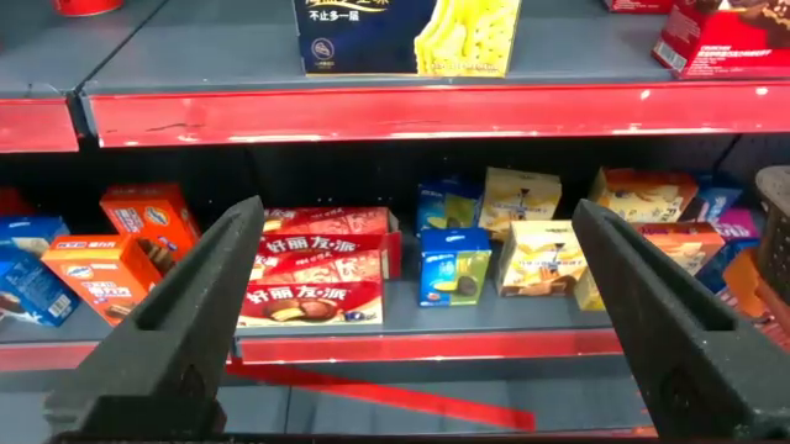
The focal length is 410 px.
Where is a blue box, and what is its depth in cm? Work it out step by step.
Position in the image: (457, 248)
Endpoints: (422, 267), (486, 267)
Span in the image = 486 - 422 = 64 px
True span ≈ 9.5 cm
Distance = focal length * true span / span in the image = 410 * 9.5 / 64 = 60.9 cm
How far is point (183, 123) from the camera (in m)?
0.321
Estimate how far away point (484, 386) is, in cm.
93.4
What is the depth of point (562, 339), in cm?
65.7
